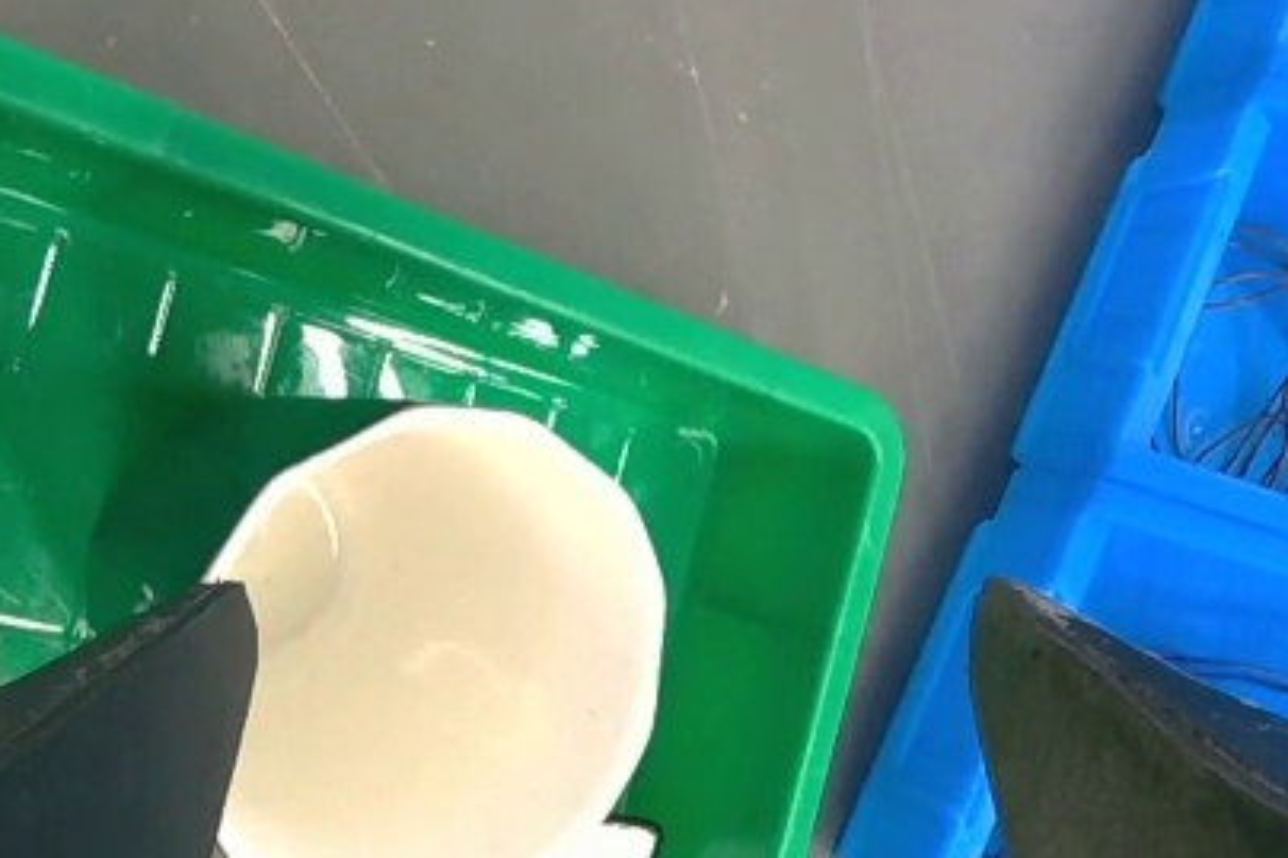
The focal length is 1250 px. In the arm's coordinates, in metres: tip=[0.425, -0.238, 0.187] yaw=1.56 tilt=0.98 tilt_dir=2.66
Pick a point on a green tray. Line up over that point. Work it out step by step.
Green tray: at (36, 266)
Spot straight below the gripper: (416, 567)
Gap right in the picture: about -0.038 m
Gap up in the picture: about 0.056 m
Picture right, in the arm's axes = (cos(yaw), sin(yaw)) = (cos(1.56), sin(1.56)) = (0.011, 1.000)
Picture up, in the arm's axes = (-sin(yaw), cos(yaw)) = (-1.000, 0.011)
Move = gap right * picture right + gap up * picture up = -0.038 * (0.011, 1.000) + 0.056 * (-1.000, 0.011) = (-0.056, -0.037) m
New position = tip + move = (0.425, -0.238) + (-0.056, -0.037) = (0.369, -0.275) m
Length of the move = sqrt((-0.056)^2 + (-0.037)^2) = 0.067 m
Lined up before moving (within 0.02 m)? 0.067 >= 0.02, so no
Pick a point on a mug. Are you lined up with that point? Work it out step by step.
Mug: at (454, 578)
Spot straight below the gripper: (416, 567)
Gap right in the picture: about 0.007 m
Gap up in the picture: about -0.002 m
Picture right, in the arm's axes = (cos(yaw), sin(yaw)) = (cos(1.56), sin(1.56)) = (0.011, 1.000)
Picture up, in the arm's axes = (-sin(yaw), cos(yaw)) = (-1.000, 0.011)
Move = gap right * picture right + gap up * picture up = 0.007 * (0.011, 1.000) + (-0.002) * (-1.000, 0.011) = (0.002, 0.007) m
New position = tip + move = (0.425, -0.238) + (0.002, 0.007) = (0.427, -0.231) m
Length of the move = sqrt(0.002^2 + 0.007^2) = 0.007 m
Lined up (within 0.02 m)? 0.007 < 0.02, so yes
